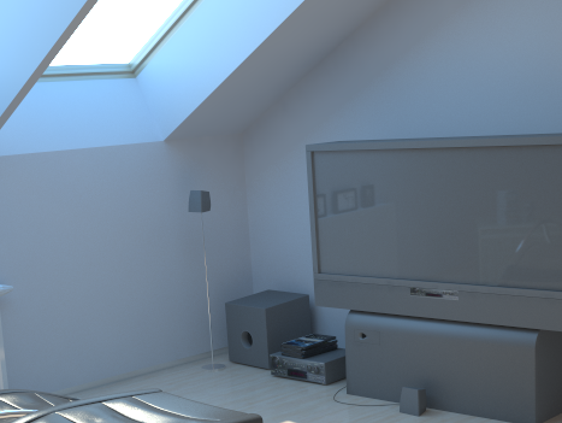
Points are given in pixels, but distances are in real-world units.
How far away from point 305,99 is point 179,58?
85 centimetres

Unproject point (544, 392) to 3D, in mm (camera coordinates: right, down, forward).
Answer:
(1338, 918, 5422)

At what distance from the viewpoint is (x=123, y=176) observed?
679 cm

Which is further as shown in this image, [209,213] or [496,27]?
[209,213]

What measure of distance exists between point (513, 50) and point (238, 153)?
230cm

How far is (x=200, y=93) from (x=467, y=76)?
1665 millimetres

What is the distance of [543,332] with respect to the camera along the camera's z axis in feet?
17.7

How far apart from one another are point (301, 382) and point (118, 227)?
5.00 ft

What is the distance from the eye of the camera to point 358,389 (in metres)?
6.11

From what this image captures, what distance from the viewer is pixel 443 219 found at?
566 cm

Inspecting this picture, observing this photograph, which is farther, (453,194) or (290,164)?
(290,164)

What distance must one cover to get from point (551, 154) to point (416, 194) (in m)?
0.81

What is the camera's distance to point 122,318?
681cm

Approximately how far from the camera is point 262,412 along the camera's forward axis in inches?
232

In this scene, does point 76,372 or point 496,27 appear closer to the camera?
point 496,27

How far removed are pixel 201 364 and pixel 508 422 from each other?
2368 millimetres

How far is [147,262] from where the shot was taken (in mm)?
6934

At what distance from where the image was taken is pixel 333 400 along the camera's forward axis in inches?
238

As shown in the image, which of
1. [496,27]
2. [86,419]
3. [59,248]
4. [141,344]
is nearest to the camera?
[86,419]

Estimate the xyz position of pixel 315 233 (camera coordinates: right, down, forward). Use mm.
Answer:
(203, 128, 6249)

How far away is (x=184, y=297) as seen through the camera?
7.15 meters

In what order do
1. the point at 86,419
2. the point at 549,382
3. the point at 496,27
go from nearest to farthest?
the point at 86,419 → the point at 549,382 → the point at 496,27

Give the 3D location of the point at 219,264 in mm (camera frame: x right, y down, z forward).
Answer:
(-425, 367, 7354)
